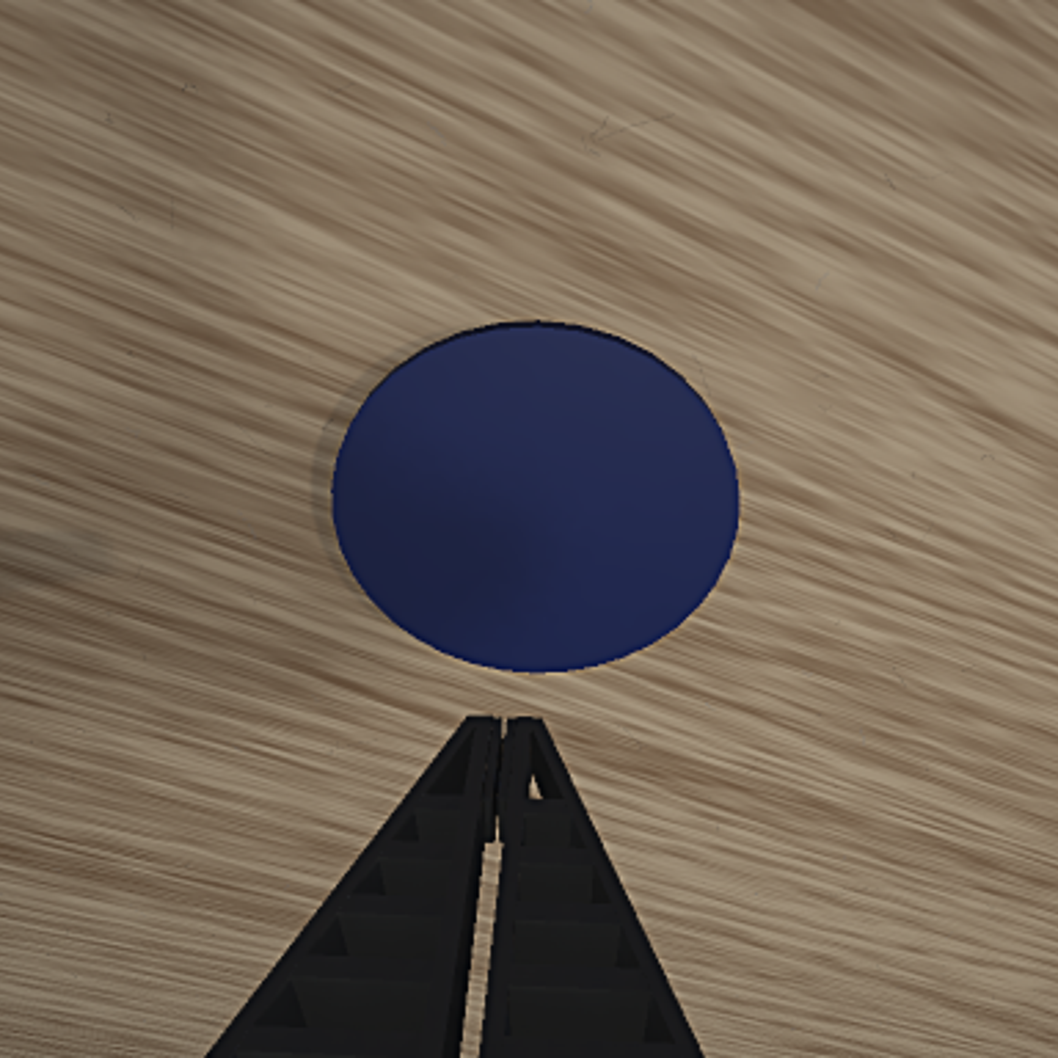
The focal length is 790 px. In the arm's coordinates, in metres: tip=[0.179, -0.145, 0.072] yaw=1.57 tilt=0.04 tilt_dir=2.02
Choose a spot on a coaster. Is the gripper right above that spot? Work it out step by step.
Coaster: at (535, 497)
Where the gripper would land: (521, 523)
Error right in the image ≈ 0.003 m
Error up in the image ≈ 0.007 m
Image right, in the arm's axes = (cos(yaw), sin(yaw)) = (cos(1.57), sin(1.57)) = (0.001, 1.000)
Image up, in the arm's axes = (-sin(yaw), cos(yaw)) = (-1.000, 0.001)
Move = error right * image right + error up * image up = 0.003 * (0.001, 1.000) + 0.007 * (-1.000, 0.001) = (-0.007, 0.003) m
Target = tip + move = (0.179, -0.145) + (-0.007, 0.003) = (0.172, -0.142) m
Length of the move = sqrt((-0.007)^2 + 0.003^2) = 0.008 m
Lined up (within 0.02 m)? 0.008 < 0.02, so yes
